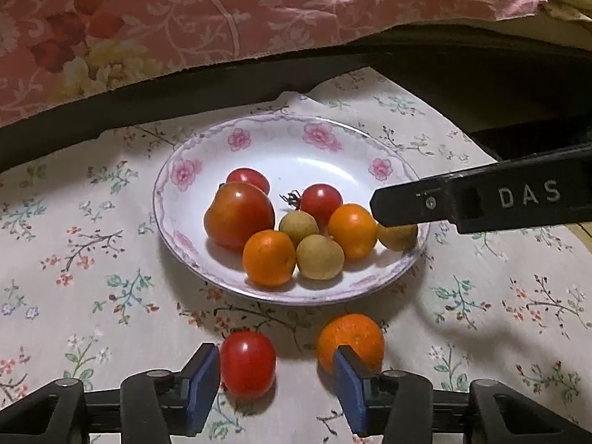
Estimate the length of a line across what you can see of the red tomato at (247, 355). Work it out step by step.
Actual size: about 3.5 cm
Opposite edges: (247, 330), (247, 398)
Size in pixels = 398 - 330 = 68 px
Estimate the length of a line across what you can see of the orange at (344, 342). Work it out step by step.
Actual size: about 3.6 cm
Opposite edges: (317, 343), (383, 342)
Size in pixels = sqrt((383 - 317)^2 + (343 - 342)^2) = 66 px
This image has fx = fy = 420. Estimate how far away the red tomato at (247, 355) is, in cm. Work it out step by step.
Depth = focal length * actual size / size in pixels = 420 * 3.5 / 68 = 21.6 cm
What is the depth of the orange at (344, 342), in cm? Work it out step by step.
Depth = focal length * actual size / size in pixels = 420 * 3.6 / 66 = 22.9 cm
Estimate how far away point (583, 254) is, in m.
0.299
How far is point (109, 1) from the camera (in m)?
0.275
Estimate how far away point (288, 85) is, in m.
0.402
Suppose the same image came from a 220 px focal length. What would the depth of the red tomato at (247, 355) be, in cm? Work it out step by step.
Depth = focal length * actual size / size in pixels = 220 * 3.5 / 68 = 11.3 cm
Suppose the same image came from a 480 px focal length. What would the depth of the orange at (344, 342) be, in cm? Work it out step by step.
Depth = focal length * actual size / size in pixels = 480 * 3.6 / 66 = 26.2 cm
